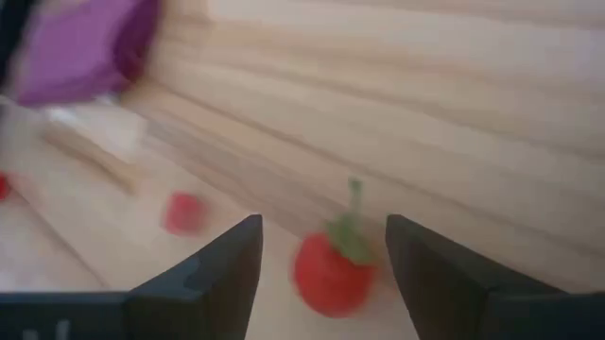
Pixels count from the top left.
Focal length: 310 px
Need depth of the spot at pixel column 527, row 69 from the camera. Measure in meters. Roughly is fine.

0.14

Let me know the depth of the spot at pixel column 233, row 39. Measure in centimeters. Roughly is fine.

23

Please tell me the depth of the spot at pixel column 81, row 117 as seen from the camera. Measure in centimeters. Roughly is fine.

31

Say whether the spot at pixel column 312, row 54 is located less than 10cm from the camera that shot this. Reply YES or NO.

NO

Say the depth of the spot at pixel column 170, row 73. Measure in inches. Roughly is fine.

10

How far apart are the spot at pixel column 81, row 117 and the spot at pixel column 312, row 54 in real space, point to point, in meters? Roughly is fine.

0.26

